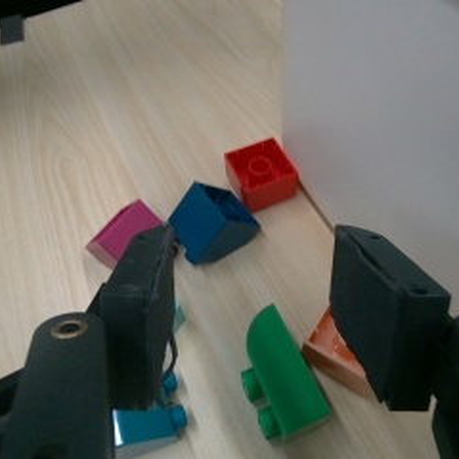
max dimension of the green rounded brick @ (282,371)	4 centimetres
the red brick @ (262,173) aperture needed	3 centimetres
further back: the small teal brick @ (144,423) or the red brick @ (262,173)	The red brick
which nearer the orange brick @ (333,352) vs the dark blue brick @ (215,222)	The orange brick
